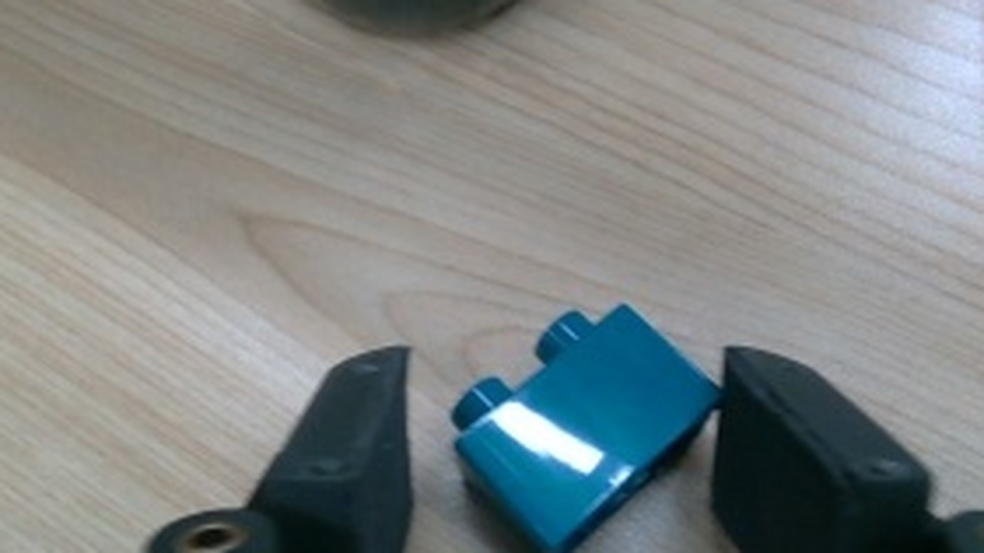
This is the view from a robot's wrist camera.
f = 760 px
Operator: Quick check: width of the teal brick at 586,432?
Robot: Approx. 1.8 centimeters.
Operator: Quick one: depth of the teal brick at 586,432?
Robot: Approx. 9.1 centimeters.
